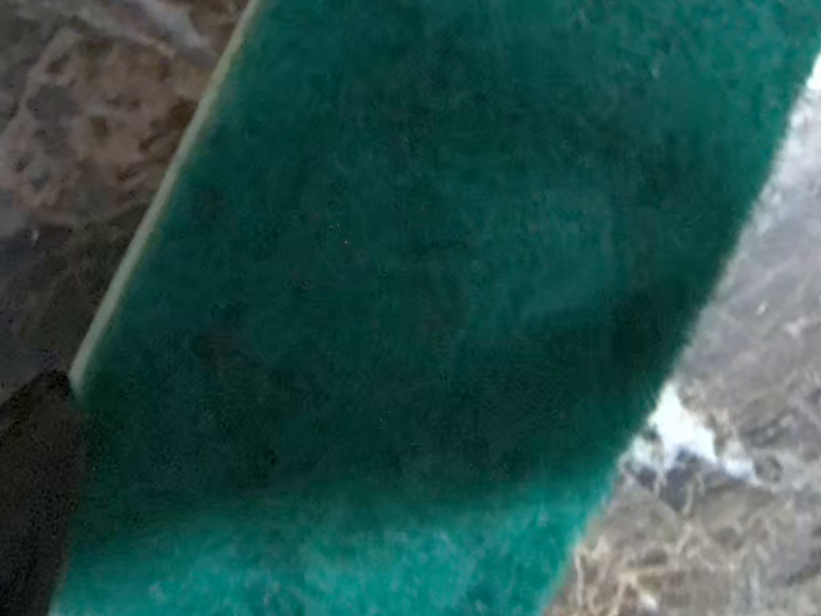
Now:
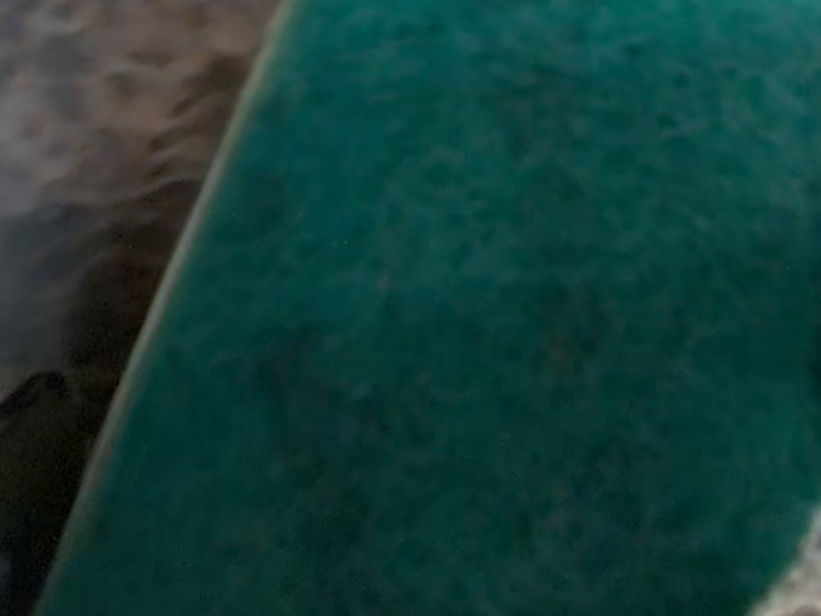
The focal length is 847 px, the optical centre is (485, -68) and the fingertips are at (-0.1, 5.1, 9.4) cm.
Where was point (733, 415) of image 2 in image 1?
[556, 375]
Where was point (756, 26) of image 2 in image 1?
[569, 80]
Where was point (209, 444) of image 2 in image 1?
[155, 404]
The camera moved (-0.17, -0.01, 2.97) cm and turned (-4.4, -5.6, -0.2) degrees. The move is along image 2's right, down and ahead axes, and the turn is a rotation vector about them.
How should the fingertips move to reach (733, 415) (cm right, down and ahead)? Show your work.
Match in image 1: (556, 375)
Lens distortion: small
Corrected for the turn = (556, 375) rotated by (4.4, 5.6, 0.2) degrees = (635, 301)
Parallax in y = 301 - 415 = -114 px
Pixels from centre = 301 - (-68) = 369 px
Depth = (focal length × move down - pixels from centre × move ahead) / parallax = (847 × (-0.01) - 369 × 2.97) / (-114) = (-8.47 - 1095.93) / (-114) = -1104.4 / (-114) = 9.7 cm
Right of the camera ≈ 2.9 cm
Down from the camera ≈ 5.2 cm
From the fingertips = (right, down, depth) - fingertips = (2.9, 5.2, 9.7) - (-0.1, 5.1, 9.4) = (3.0, 0.1, 0.3) cm
Between the fingers? maybe
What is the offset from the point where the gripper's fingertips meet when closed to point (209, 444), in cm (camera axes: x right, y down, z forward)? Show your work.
Match in image 1: (155, 404)
Lens distortion: small
Corrected for the turn = (155, 404) rotated by (4.4, 5.6, 0.2) degrees = (256, 308)
Parallax in y = 308 - 444 = -136 px
Pixels from centre = 308 - (-68) = 376 px
Depth = (focal length × move down - pixels from centre × move ahead) / parallax = (847 × (-0.01) - 376 × 2.97) / (-136) = (-8.47 - 1116.72) / (-136) = -1125.19 / (-136) = 8.3 cm
Right of the camera ≈ -2.7 cm
Down from the camera ≈ 4.7 cm
From the fingertips = (right, down, depth) - fingertips = (-2.7, 4.7, 8.3) - (-0.1, 5.1, 9.4) = (-2.6, -0.4, -1.1) cm
Between the fingers? maybe
